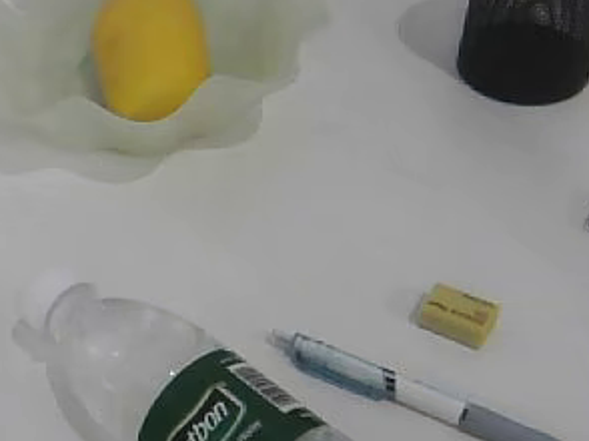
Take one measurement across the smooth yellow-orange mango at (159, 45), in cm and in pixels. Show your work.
Real size ≈ 6.3 cm
Edges: (94, 62), (203, 35)
Size in pixels = √((203 - 94)² + (62 - 35)²) = 112 px
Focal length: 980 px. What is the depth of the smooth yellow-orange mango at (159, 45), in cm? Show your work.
Distance from the camera = focal length × real size / size in pixels = 980 × 6.3 / 112 = 55.1 cm
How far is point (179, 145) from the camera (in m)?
0.549
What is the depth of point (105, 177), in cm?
54.5
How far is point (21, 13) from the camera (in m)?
0.589
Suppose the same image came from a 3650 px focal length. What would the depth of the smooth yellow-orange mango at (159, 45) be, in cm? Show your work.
Distance from the camera = focal length × real size / size in pixels = 3650 × 6.3 / 112 = 205.3 cm
